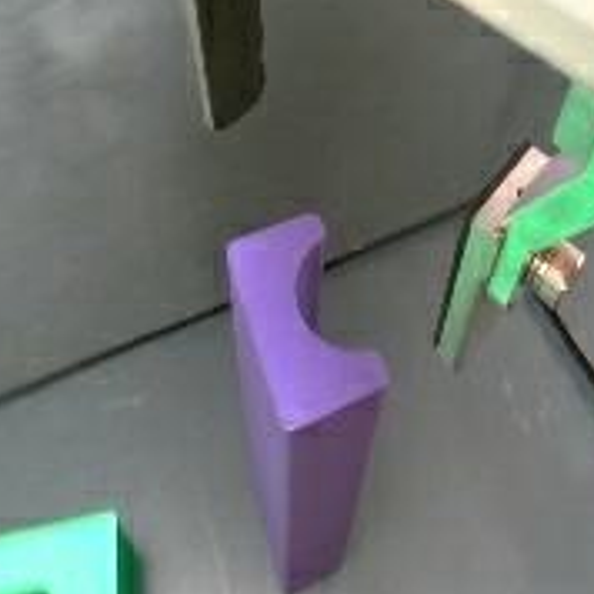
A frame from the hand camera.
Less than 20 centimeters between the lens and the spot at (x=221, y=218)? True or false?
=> False
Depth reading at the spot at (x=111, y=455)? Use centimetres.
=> Approx. 30.6 centimeters
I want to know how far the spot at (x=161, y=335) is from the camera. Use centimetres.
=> Approx. 34.3 centimeters
